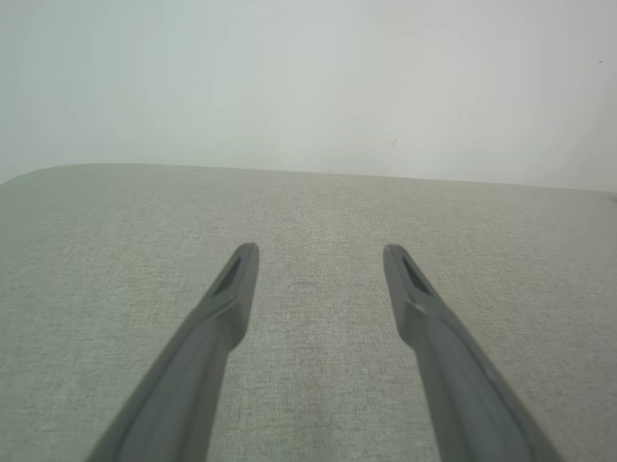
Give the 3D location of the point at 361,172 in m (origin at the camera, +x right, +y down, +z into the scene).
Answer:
(0.111, -0.122, 0.649)

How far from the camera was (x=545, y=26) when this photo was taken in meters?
0.54

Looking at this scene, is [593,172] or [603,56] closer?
[603,56]

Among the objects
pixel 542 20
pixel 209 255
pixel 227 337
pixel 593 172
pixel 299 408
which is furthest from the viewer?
pixel 593 172

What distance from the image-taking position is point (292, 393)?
173mm

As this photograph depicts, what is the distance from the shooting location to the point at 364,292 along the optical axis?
235 mm

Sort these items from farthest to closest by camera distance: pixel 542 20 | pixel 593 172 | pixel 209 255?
pixel 593 172 → pixel 542 20 → pixel 209 255

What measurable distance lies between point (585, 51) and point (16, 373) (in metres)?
0.91

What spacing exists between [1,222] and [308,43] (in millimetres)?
486

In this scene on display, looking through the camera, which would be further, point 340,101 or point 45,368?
point 340,101

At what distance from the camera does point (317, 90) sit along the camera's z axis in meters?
0.56

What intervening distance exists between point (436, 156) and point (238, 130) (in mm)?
404

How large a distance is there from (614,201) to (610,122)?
299 millimetres

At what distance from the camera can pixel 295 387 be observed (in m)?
0.17

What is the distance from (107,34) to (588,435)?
0.72 metres

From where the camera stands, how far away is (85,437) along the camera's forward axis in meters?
0.14

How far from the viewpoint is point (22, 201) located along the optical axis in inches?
12.82

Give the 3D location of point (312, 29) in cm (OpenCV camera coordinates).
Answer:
(0.6, -33.1, 51.4)

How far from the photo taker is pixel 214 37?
0.51 m

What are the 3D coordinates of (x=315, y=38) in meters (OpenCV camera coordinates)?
(0.013, -0.319, 0.521)

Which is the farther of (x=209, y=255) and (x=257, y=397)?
(x=209, y=255)

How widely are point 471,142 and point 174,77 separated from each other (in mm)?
579

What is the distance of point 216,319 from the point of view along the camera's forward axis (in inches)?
3.08
